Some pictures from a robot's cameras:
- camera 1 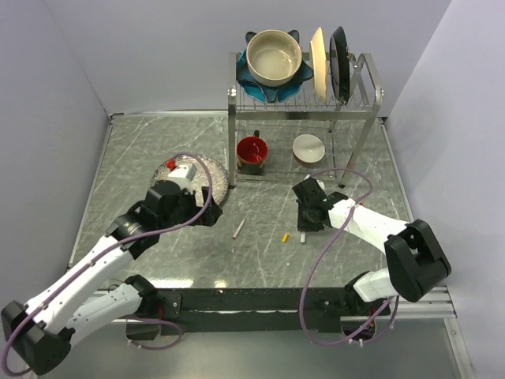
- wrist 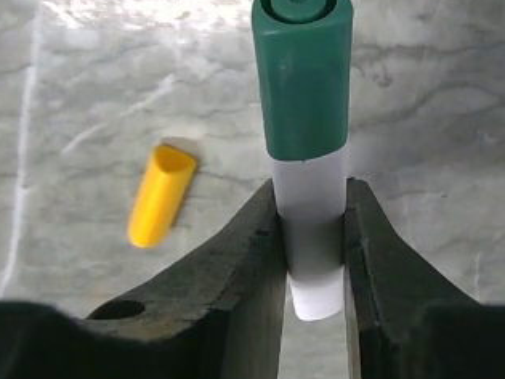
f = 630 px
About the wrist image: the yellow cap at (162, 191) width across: 12 mm.
